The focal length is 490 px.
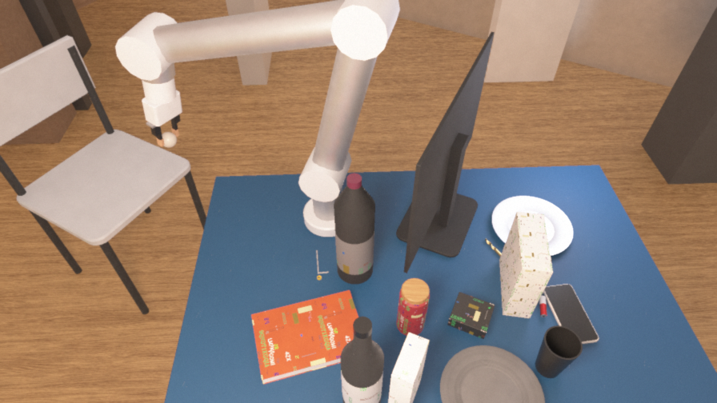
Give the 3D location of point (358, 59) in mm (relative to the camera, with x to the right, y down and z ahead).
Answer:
(-1, -262, 896)

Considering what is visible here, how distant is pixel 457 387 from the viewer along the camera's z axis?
98.7cm

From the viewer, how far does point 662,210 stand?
2221 millimetres

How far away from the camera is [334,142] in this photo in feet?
3.47

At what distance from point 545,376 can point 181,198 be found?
1.80 m

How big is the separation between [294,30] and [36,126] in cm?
218.6

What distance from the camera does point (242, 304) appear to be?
1.13m

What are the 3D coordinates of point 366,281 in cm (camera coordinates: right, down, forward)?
(1.8, 19.4, 117.0)

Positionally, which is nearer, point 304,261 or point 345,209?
point 345,209

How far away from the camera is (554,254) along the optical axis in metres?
1.23

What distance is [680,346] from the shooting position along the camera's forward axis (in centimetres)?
105.5

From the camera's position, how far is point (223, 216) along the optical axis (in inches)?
51.78

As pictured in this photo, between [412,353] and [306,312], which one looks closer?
[412,353]

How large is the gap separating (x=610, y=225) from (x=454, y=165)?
50.3 cm

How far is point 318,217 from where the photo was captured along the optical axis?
1261 millimetres

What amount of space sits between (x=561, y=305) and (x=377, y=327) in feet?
1.40

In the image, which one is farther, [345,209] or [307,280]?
[307,280]
